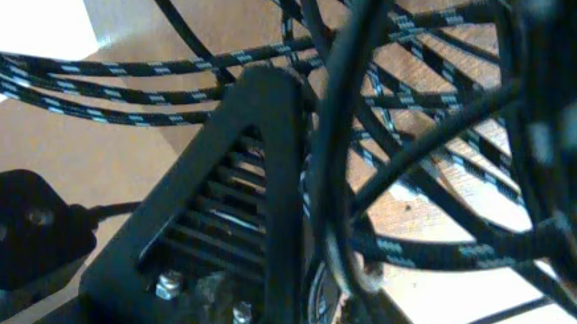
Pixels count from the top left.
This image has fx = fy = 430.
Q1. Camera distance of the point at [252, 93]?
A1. 11.4 cm.

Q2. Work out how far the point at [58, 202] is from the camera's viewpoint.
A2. 16.6 cm.

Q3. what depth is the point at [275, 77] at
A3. 11.4 cm.

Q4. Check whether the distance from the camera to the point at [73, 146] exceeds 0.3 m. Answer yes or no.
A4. Yes.

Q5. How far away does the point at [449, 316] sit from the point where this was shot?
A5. 31.1 cm.

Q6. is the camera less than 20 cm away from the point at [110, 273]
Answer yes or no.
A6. Yes.

